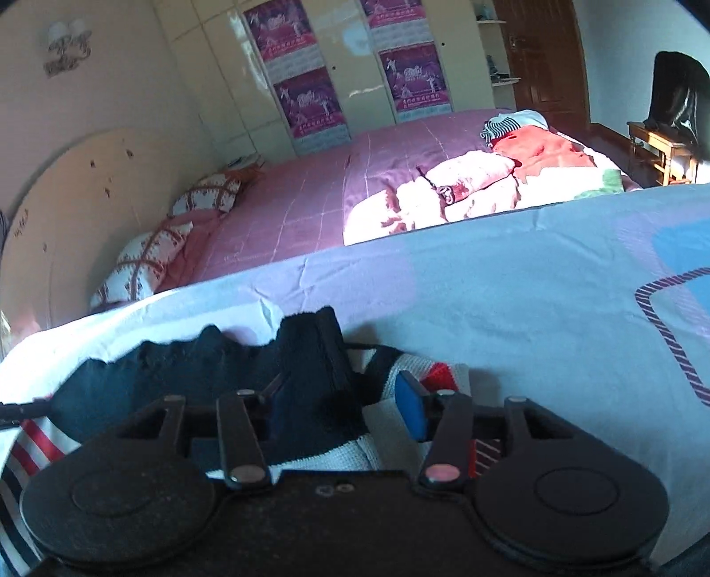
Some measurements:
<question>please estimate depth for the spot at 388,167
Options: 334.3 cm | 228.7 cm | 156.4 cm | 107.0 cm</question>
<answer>107.0 cm</answer>
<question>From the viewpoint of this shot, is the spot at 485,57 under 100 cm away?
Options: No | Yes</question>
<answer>No</answer>
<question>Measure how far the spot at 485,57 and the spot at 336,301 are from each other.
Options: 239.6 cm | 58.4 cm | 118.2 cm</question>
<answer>239.6 cm</answer>
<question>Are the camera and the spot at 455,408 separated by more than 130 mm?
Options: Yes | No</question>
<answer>No</answer>
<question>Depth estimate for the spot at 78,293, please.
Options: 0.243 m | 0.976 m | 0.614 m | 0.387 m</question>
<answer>0.976 m</answer>
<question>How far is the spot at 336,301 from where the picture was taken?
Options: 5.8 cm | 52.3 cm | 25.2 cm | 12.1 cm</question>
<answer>25.2 cm</answer>
